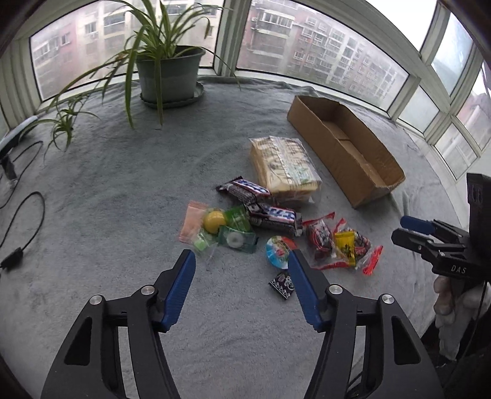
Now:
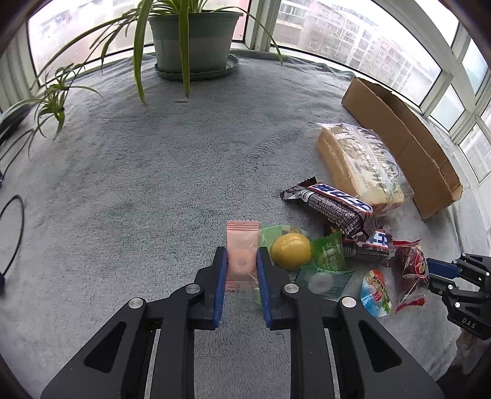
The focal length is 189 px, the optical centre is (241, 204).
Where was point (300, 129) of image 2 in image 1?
[240, 144]
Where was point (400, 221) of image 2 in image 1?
[321, 206]
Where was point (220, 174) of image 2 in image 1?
[179, 176]
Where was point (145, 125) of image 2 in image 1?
[134, 144]
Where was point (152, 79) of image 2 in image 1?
[138, 107]
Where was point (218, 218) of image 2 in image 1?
[175, 201]
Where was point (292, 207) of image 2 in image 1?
[222, 194]
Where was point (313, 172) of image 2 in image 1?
[243, 173]
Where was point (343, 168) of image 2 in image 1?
[261, 168]
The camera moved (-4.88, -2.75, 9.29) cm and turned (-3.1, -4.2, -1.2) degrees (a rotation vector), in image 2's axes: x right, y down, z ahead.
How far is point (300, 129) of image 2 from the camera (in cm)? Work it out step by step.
Match in image 1: (240, 144)
Lens distortion: too large to triangulate
Depth by eye ≈ 20.5 cm
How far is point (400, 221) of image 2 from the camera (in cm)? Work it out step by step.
Match in image 1: (321, 206)
Lens distortion: too large to triangulate
Depth by eye ≈ 16.6 cm
